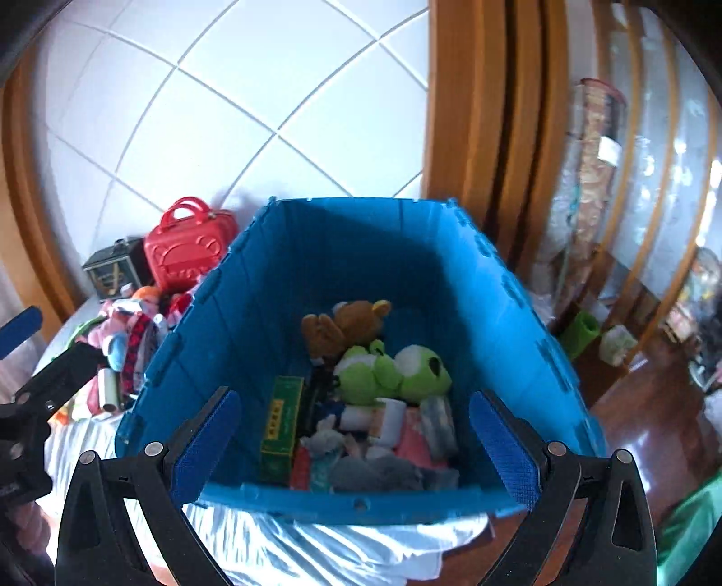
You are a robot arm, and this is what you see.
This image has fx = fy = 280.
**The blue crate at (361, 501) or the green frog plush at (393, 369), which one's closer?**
In the comparison between the green frog plush at (393, 369) and the blue crate at (361, 501), the closer to the camera is the blue crate.

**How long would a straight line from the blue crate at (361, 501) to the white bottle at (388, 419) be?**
Taking depth into account, the blue crate at (361, 501) and the white bottle at (388, 419) are 25.2 centimetres apart.

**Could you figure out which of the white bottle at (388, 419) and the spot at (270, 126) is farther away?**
Of the white bottle at (388, 419) and the spot at (270, 126), the camera is farther from the spot at (270, 126).

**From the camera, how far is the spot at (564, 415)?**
The spot at (564, 415) lies at roughly 18.2 centimetres from the camera.

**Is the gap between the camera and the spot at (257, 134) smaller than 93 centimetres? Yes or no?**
yes

